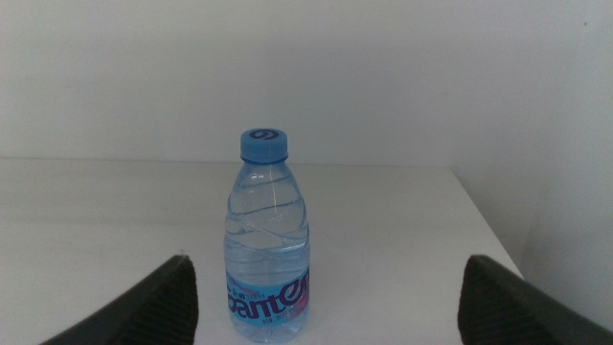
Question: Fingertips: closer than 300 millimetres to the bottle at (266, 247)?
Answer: Yes.

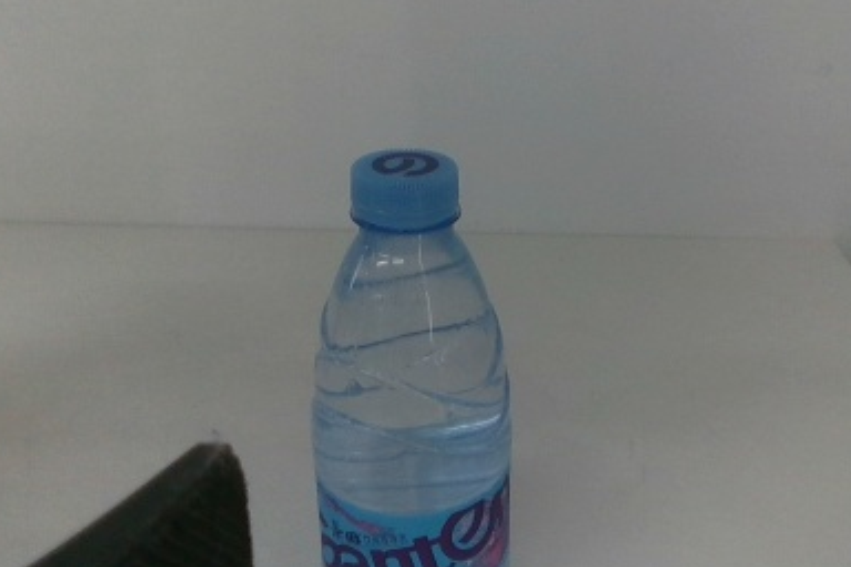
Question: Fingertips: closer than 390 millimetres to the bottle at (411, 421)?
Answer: Yes.

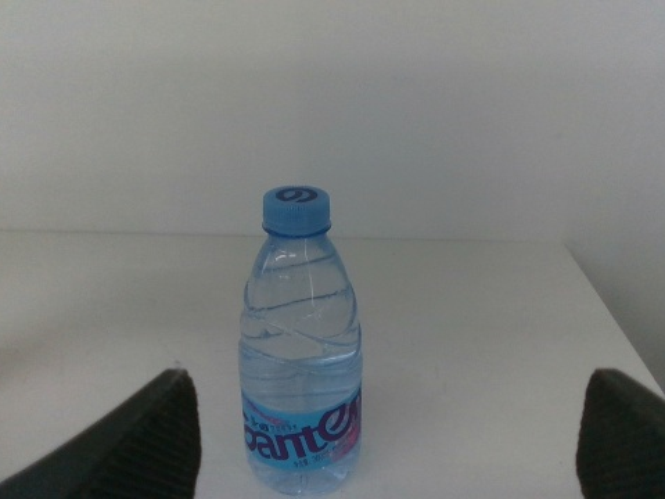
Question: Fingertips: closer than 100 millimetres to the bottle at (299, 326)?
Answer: No.

